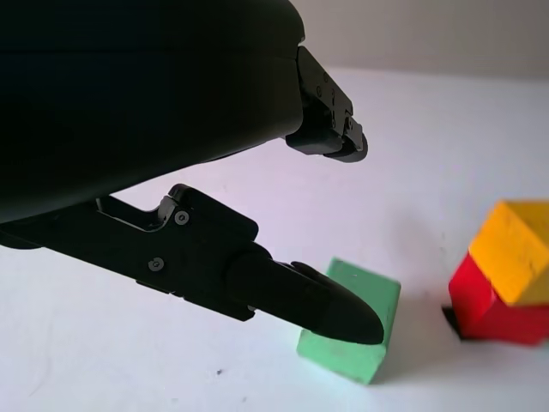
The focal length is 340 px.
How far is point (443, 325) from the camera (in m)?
0.243
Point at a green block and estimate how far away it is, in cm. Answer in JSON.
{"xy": [355, 360], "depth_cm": 18.8}
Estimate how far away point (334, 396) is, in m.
0.200
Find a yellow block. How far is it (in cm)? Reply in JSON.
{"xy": [509, 248], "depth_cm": 19.5}
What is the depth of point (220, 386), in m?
0.198
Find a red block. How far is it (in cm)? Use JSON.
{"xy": [485, 318], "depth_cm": 21.8}
